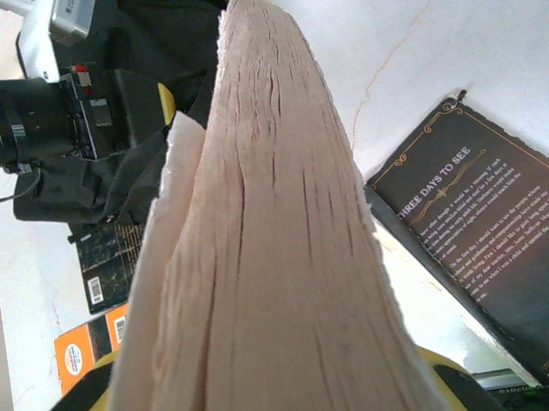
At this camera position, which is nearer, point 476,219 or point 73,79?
point 73,79

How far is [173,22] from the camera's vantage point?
1.316 ft

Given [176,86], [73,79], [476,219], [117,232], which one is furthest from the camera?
[117,232]

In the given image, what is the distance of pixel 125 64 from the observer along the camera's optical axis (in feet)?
1.34

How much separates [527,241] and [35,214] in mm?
585

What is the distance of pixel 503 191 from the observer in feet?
0.92

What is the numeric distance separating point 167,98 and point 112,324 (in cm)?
38.9

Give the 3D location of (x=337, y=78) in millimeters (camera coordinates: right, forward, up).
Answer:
(71, 366, 139)

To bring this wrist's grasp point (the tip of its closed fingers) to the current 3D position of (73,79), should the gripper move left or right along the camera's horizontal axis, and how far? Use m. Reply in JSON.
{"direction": "left", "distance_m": 0.136}

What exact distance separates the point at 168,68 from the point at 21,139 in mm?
209

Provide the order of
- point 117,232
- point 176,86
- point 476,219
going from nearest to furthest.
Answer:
point 476,219
point 176,86
point 117,232

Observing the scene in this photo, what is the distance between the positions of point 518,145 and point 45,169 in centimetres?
52.0

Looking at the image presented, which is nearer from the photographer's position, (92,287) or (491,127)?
(491,127)

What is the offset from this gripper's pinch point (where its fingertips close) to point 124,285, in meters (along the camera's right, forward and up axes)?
(-0.220, 0.402, -0.085)

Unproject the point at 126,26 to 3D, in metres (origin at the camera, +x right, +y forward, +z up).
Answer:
(-0.182, 0.414, 0.223)

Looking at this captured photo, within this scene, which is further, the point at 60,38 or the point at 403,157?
the point at 403,157

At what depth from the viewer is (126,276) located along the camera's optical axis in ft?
1.62

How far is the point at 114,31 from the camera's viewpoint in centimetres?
41.3

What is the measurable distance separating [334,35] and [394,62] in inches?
3.04

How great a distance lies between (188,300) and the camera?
0.07 meters

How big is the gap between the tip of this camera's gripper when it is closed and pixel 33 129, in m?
0.23

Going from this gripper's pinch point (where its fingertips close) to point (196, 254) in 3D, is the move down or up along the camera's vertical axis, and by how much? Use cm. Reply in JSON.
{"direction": "up", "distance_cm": 2.3}

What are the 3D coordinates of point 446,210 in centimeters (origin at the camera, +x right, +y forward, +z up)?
(15.3, 29.5, -0.4)

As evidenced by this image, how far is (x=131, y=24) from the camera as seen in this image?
1.359ft

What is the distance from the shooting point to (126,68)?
0.41 m

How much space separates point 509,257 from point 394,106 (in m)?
0.17

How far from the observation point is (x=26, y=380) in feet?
2.09
